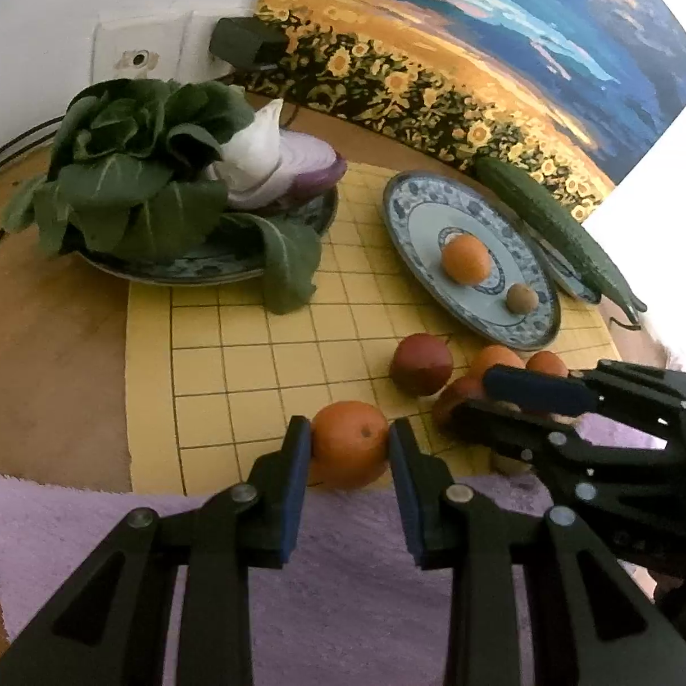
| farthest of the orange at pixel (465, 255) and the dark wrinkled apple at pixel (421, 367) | the orange |
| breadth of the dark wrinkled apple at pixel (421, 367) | 1.1 inches |
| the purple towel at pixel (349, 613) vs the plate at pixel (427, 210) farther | the plate |
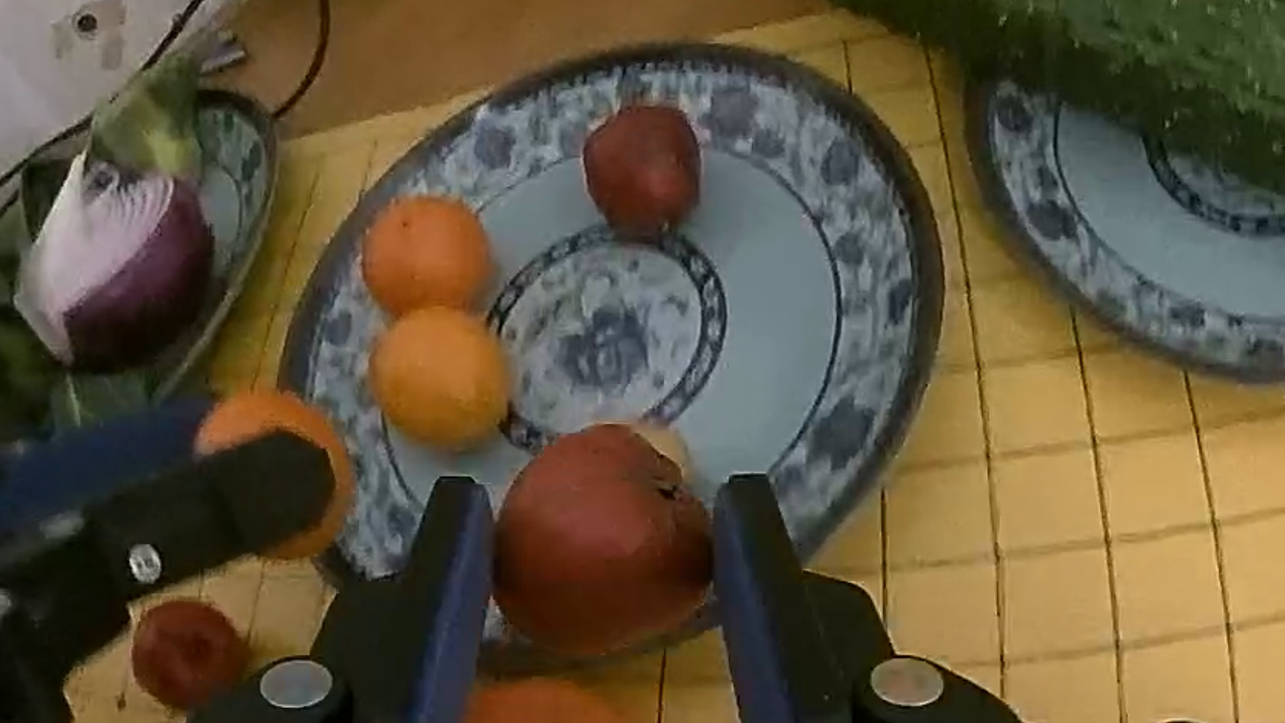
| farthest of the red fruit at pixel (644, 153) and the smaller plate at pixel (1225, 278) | the red fruit |
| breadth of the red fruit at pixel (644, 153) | 1.1 inches |
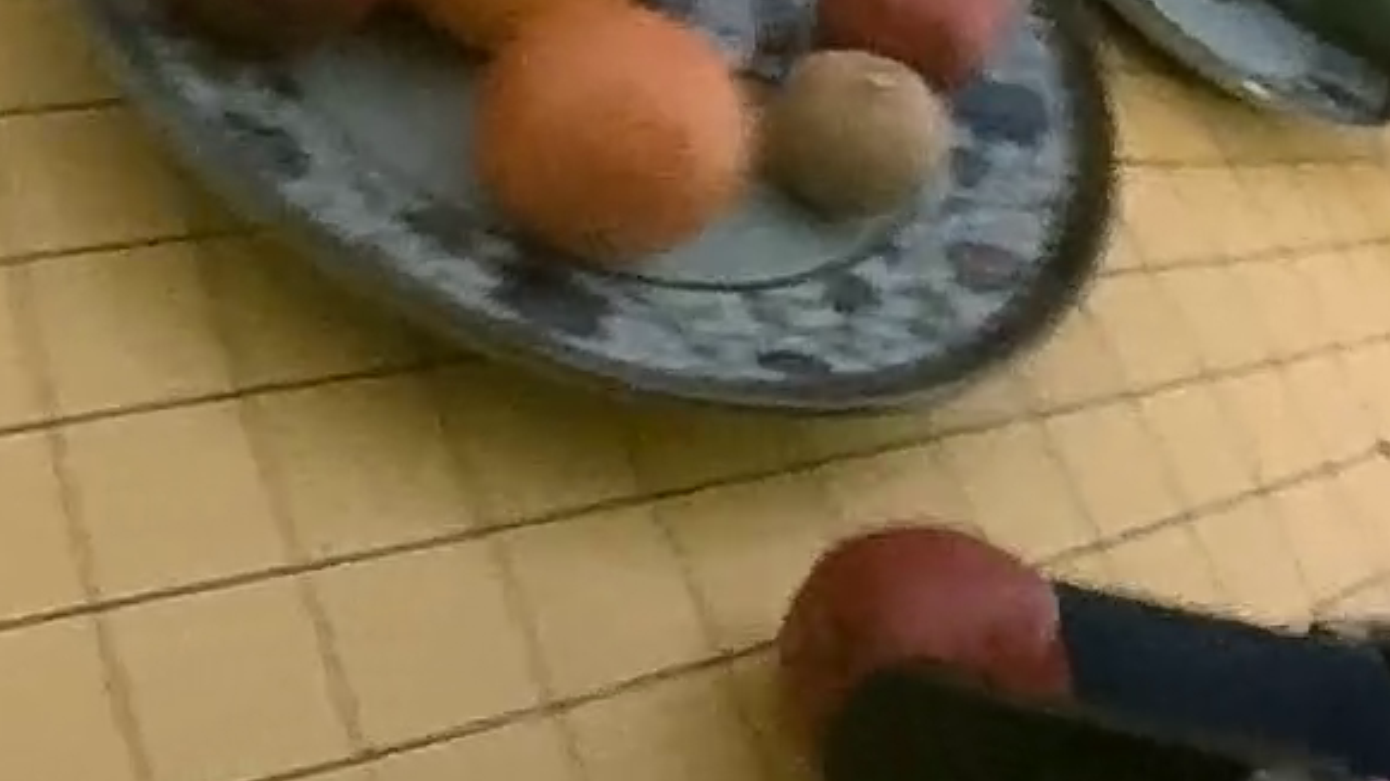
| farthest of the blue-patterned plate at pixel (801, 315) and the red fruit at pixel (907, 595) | the blue-patterned plate |
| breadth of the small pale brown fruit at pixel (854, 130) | 1.0 inches |
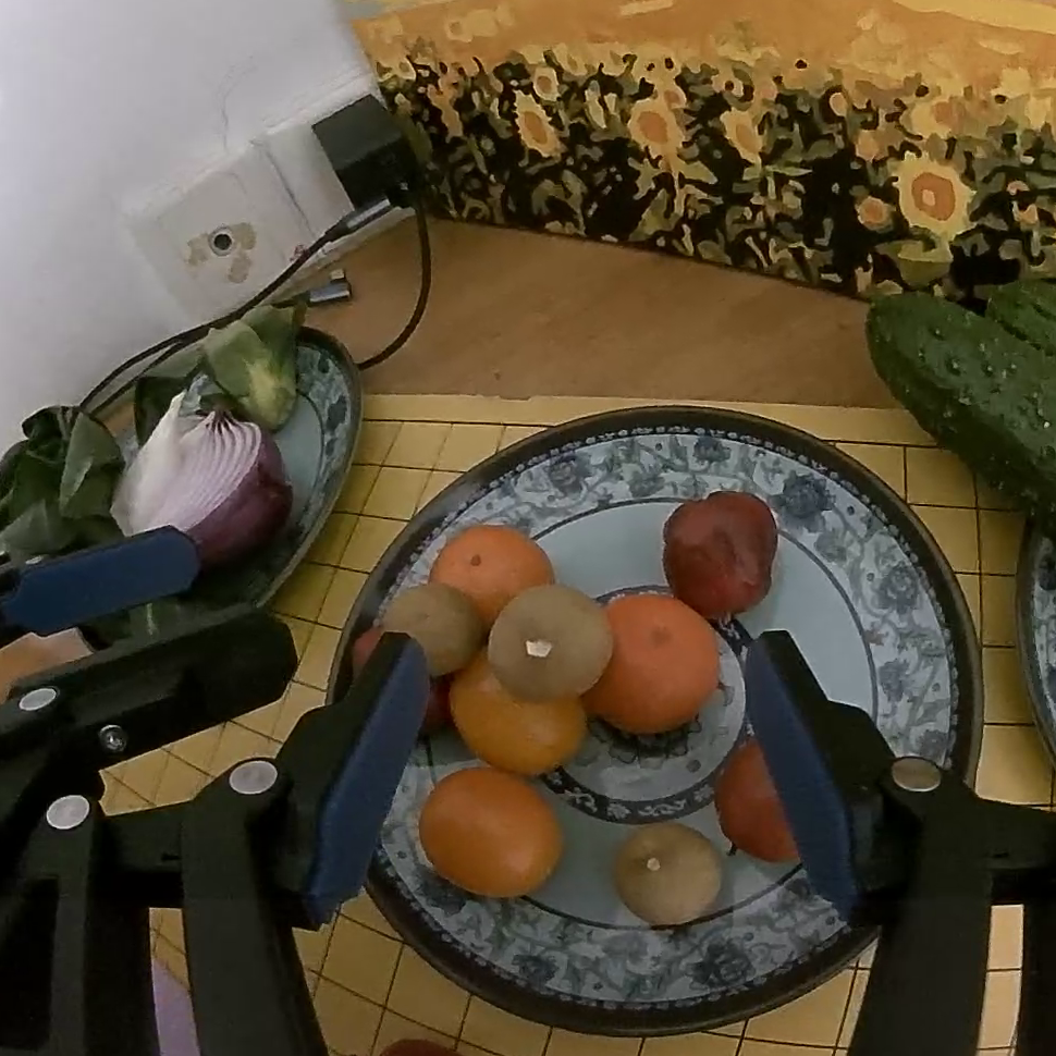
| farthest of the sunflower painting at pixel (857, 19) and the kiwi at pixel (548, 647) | the sunflower painting |
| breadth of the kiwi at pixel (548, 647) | 1.0 inches |
